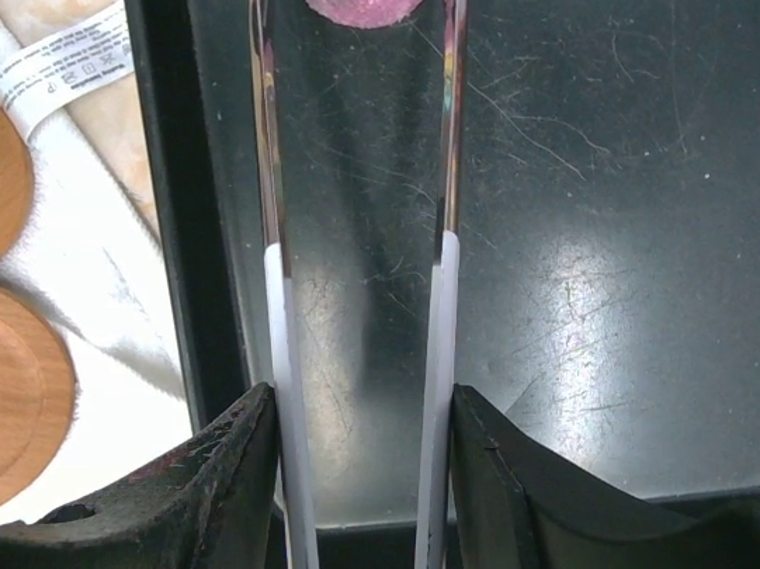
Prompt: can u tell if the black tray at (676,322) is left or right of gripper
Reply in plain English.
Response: To bring the tool in line with the black tray at (676,322), nudge it right.

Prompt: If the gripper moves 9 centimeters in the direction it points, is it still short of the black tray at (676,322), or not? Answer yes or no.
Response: no

